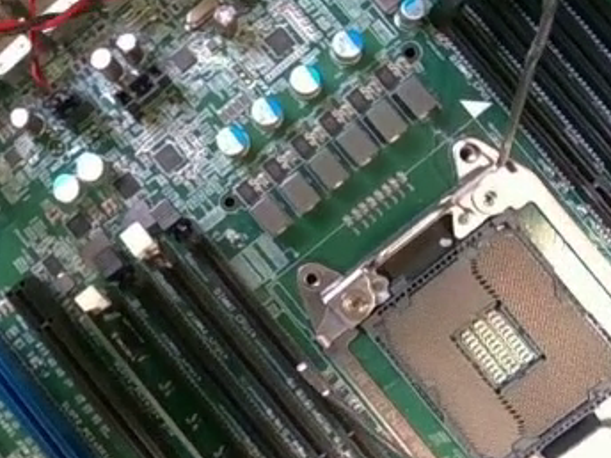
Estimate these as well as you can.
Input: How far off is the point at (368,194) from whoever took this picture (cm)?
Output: 20.5
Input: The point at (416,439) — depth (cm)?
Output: 20.4
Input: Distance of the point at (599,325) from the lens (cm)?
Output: 20.4
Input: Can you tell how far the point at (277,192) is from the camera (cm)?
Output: 20.4
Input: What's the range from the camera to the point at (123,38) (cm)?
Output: 19.2
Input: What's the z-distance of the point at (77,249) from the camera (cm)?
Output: 20.3
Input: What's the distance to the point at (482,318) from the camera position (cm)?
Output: 20.6
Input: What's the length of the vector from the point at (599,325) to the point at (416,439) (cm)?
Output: 6.0
